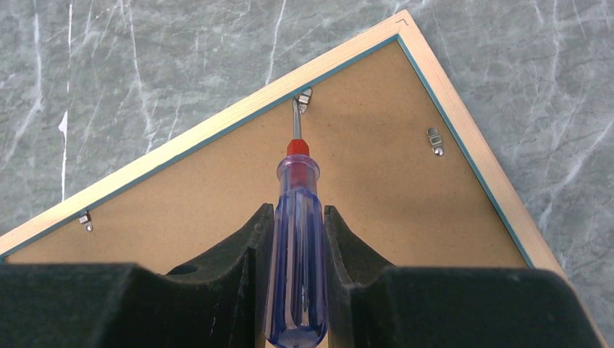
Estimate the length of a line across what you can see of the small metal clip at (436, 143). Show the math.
Actual size ~ 2.3 cm
Edges: (431, 127), (441, 155)
Size in the image = sqrt((441 - 431)**2 + (155 - 127)**2) = 30 px
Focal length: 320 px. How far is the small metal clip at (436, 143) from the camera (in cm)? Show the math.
Distance = focal length * actual size / size in the image = 320 * 2.3 / 30 = 24.5 cm
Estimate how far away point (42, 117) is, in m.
0.310
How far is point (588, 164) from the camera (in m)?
0.229
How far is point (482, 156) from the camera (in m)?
0.239
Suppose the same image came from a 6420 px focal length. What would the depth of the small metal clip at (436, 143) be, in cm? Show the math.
Distance = focal length * actual size / size in the image = 6420 * 2.3 / 30 = 492.2 cm
